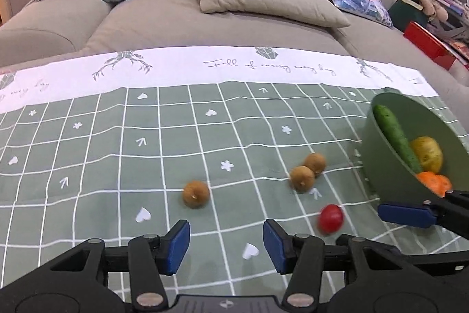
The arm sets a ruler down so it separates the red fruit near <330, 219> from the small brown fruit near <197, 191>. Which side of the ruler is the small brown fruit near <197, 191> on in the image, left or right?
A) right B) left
B)

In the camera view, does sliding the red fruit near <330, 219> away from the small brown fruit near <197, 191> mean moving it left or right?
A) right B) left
A)

